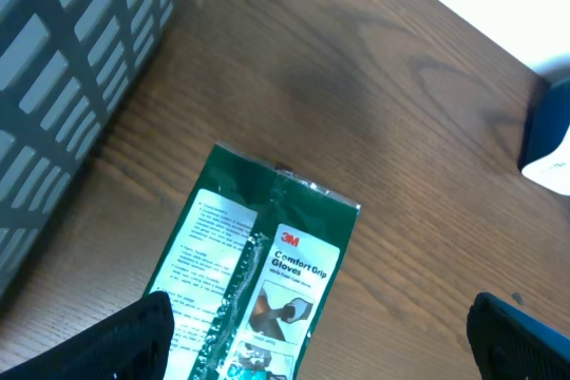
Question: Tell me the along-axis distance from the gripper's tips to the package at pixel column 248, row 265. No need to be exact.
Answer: About 143 mm

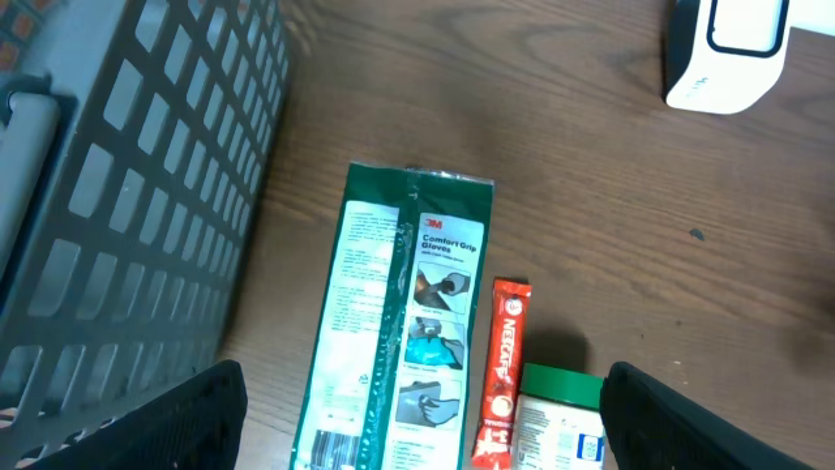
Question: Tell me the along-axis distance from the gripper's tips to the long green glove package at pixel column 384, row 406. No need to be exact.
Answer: About 176 mm

